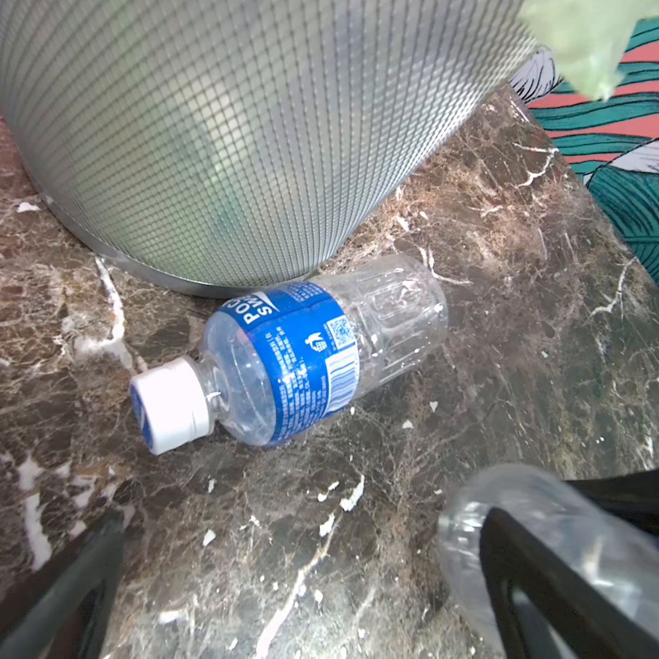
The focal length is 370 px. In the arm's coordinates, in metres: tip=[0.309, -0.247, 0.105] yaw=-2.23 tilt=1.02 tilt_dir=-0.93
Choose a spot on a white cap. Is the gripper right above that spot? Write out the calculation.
White cap: at (169, 403)
Going straight down, the gripper lands at: (213, 533)
Gap right in the picture ≈ -0.031 m
Gap up in the picture ≈ 0.039 m
Picture right, in the arm's axes = (cos(yaw), sin(yaw)) = (cos(-2.23), sin(-2.23)) = (-0.612, -0.790)
Picture up, in the arm's axes = (-sin(yaw), cos(yaw)) = (0.790, -0.612)
Move = gap right × picture right + gap up × picture up = -0.031 × (-0.612, -0.790) + 0.039 × (0.790, -0.612) = (0.050, 0.001) m
New position = tip + move = (0.309, -0.247) + (0.050, 0.001) = (0.359, -0.246) m
Length of the move = √(0.050² + 0.001²) = 0.050 m
Lined up (within 0.02 m)? 0.050 ≥ 0.02, so no
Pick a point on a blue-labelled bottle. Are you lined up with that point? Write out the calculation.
Blue-labelled bottle: at (305, 344)
Going straight down, the gripper lands at: (213, 533)
Gap right in the picture ≈ 0.015 m
Gap up in the picture ≈ 0.062 m
Picture right, in the arm's axes = (cos(yaw), sin(yaw)) = (cos(-2.23), sin(-2.23)) = (-0.612, -0.790)
Picture up, in the arm's axes = (-sin(yaw), cos(yaw)) = (0.790, -0.612)
Move = gap right × picture right + gap up × picture up = 0.015 × (-0.612, -0.790) + 0.062 × (0.790, -0.612) = (0.040, -0.050) m
New position = tip + move = (0.309, -0.247) + (0.040, -0.050) = (0.349, -0.297) m
Length of the move = √(0.040² + (-0.050)²) = 0.064 m
Lined up (within 0.02 m)? 0.064 ≥ 0.02, so no
